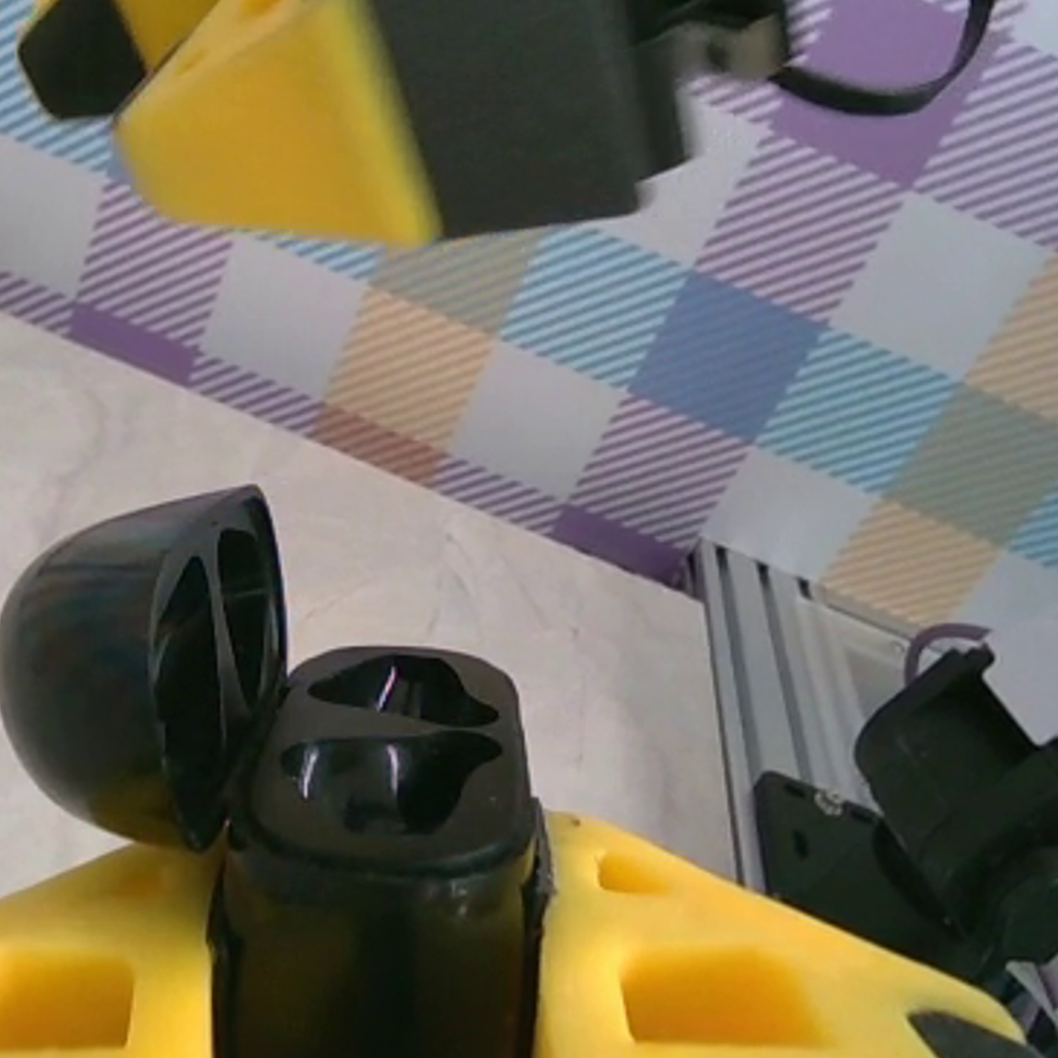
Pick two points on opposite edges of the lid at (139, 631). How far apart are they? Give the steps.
True size: about 2.2 cm
Edge pixels: (139, 511), (139, 839)
Apparent size = 839 - 511 = 328 px
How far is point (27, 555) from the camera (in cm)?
51.6
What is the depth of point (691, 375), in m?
0.704
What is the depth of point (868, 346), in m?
0.677
